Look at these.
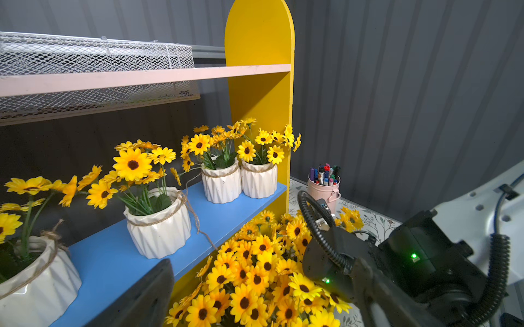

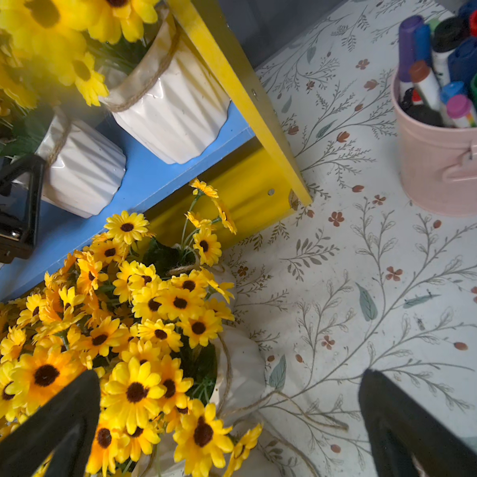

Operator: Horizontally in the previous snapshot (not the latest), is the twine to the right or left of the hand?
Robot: left
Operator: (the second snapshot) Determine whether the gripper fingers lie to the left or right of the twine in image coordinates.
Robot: right
